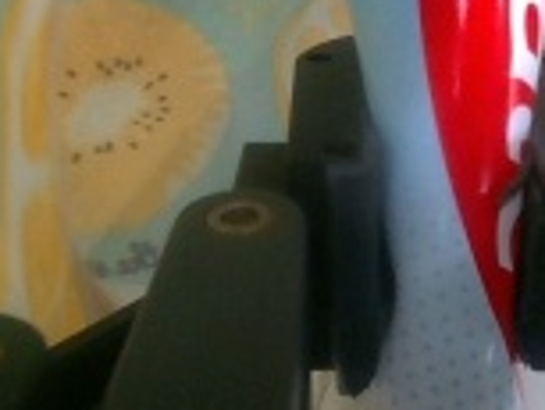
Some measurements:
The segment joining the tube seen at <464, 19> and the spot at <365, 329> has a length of 37 millimeters.
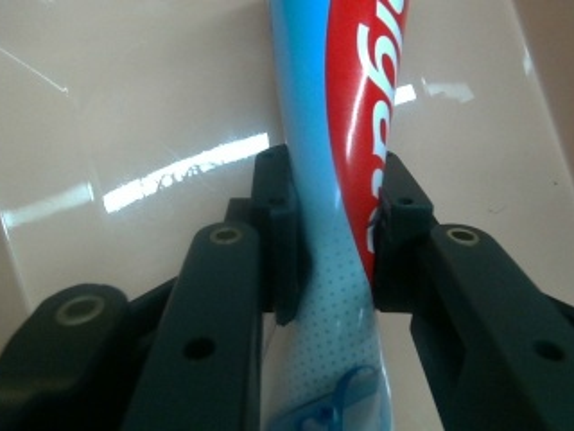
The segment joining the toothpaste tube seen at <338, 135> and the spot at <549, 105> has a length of 88 millimeters.
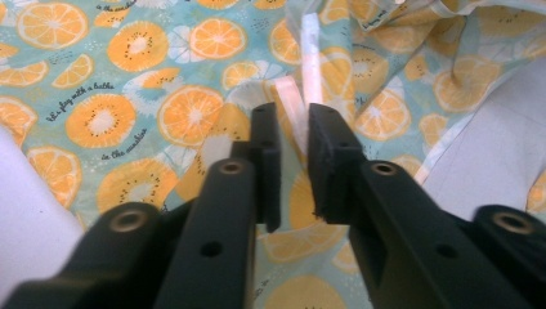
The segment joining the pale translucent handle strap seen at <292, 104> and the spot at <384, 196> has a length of 79 millimeters.
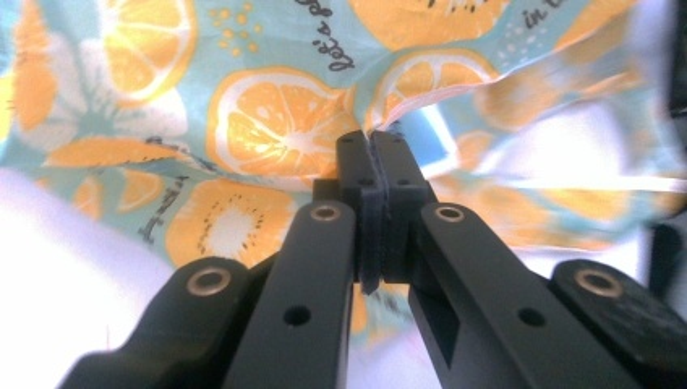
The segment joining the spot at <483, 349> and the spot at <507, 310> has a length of 7 millimeters.
